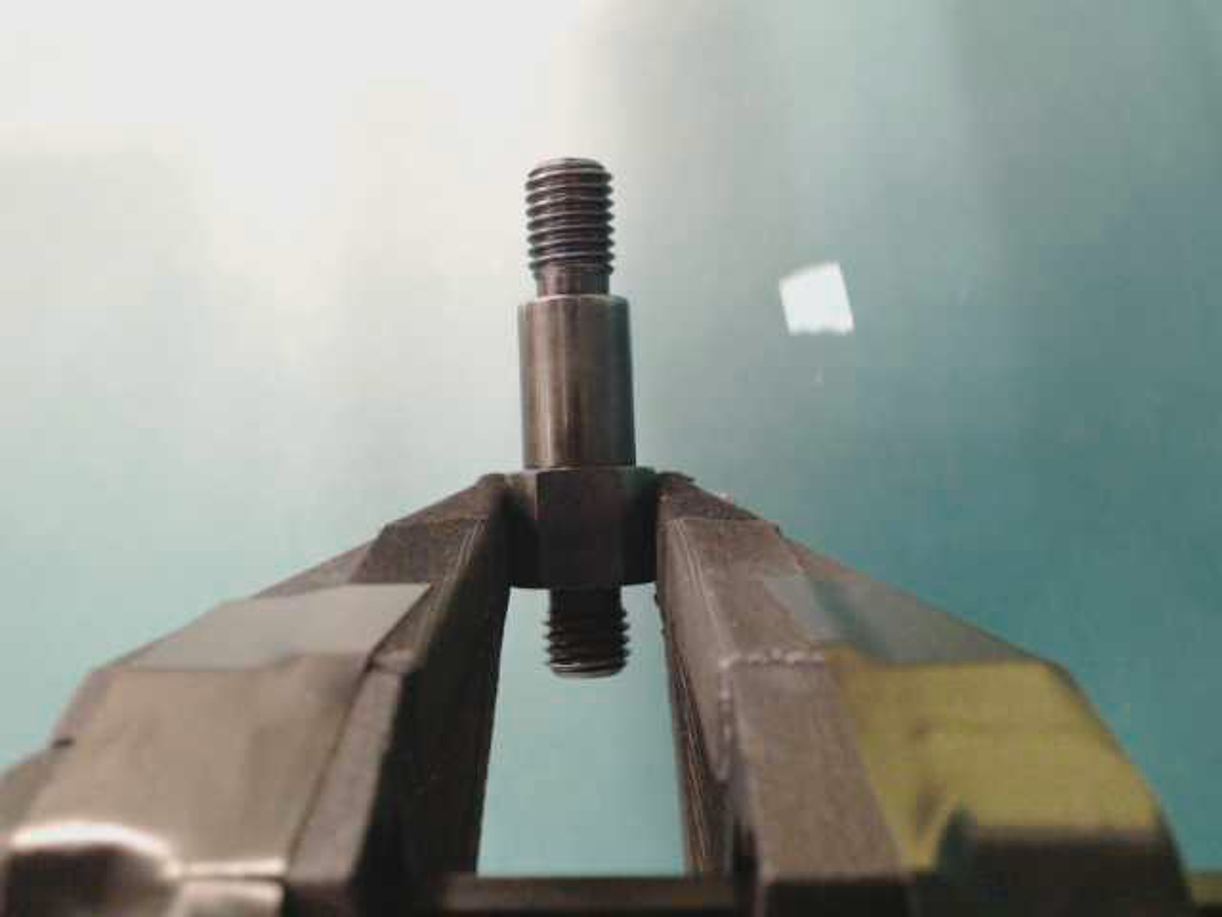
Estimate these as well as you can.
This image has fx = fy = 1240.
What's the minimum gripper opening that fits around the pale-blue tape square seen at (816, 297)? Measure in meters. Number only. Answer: 0.012
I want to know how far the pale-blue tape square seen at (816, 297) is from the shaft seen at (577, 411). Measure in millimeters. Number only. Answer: 87
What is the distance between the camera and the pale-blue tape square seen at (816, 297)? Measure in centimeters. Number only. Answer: 22.8
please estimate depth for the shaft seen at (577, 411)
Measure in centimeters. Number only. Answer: 15.6
